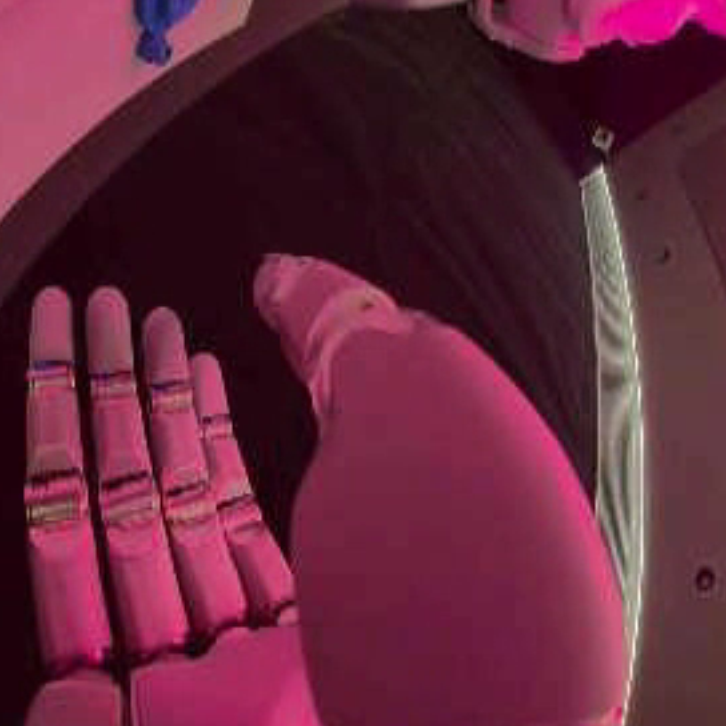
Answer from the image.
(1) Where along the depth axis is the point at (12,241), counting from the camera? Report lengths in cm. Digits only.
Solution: 17.7
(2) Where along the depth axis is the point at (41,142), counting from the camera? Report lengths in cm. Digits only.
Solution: 15.4
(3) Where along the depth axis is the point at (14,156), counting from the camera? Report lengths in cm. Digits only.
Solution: 13.6
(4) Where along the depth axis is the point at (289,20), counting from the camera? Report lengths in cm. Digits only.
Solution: 43.2
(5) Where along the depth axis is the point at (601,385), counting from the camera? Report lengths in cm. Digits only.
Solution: 155.5
